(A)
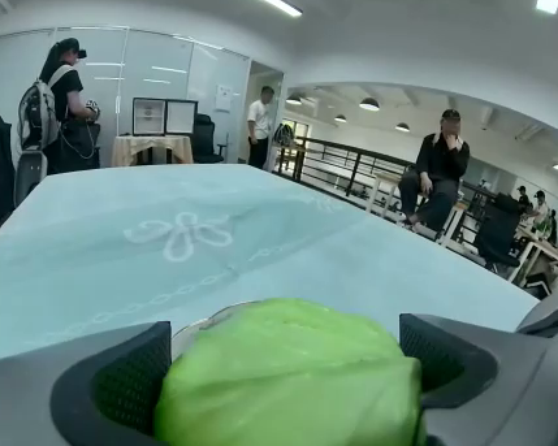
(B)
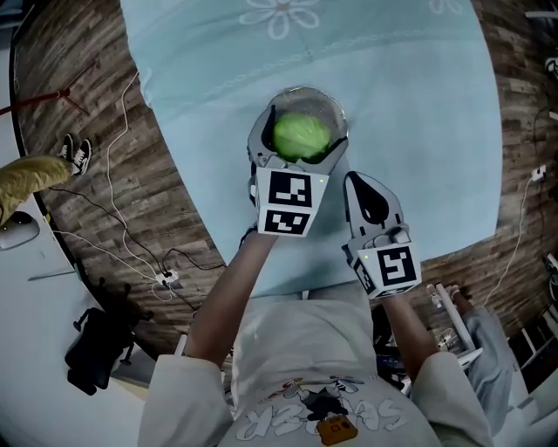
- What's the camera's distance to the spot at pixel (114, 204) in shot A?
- 0.31 m.
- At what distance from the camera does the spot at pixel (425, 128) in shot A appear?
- 2.87 m.
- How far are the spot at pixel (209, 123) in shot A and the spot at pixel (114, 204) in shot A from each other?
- 3.20 m.
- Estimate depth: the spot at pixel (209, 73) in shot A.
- 2.78 m.
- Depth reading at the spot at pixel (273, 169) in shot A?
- 4.42 m.
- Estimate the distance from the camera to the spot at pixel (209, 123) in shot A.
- 2.96 m.
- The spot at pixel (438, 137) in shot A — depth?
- 1.57 m.
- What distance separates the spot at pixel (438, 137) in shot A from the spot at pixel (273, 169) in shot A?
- 3.36 m.
